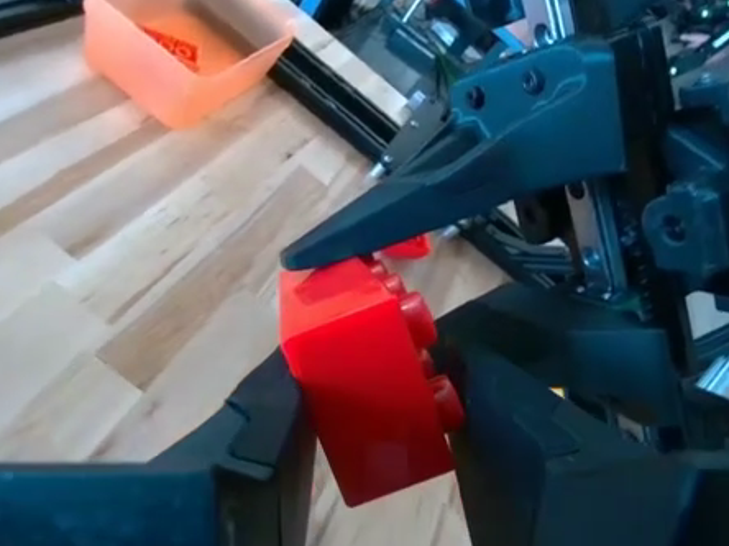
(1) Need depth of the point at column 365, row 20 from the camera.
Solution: 2737mm or so.
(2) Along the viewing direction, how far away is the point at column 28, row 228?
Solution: Estimated at 338mm.
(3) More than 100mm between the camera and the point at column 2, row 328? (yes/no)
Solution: yes
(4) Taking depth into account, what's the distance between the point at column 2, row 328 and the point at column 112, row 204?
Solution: Just about 124mm.
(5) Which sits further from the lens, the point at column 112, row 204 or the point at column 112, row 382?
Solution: I'd go with the point at column 112, row 204.
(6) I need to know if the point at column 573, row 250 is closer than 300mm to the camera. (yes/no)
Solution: yes
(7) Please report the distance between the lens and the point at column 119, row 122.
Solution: It's roughly 431mm from the lens.
